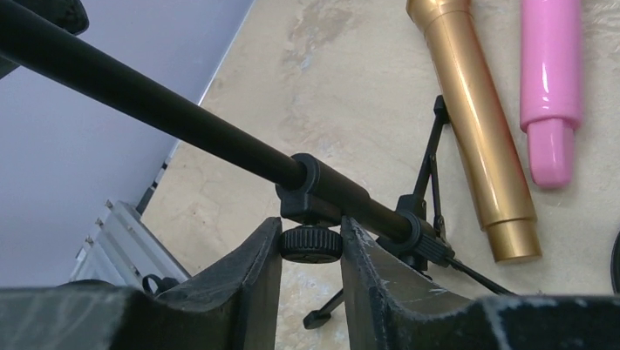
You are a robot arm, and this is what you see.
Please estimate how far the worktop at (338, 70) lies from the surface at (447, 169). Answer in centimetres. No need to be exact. 15 cm
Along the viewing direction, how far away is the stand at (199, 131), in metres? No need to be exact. 0.12 m
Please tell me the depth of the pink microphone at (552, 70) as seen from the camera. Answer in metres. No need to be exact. 0.22 m
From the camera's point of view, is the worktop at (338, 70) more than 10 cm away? yep
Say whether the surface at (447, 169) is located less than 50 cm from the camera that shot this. yep
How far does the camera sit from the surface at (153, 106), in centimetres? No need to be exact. 11 cm
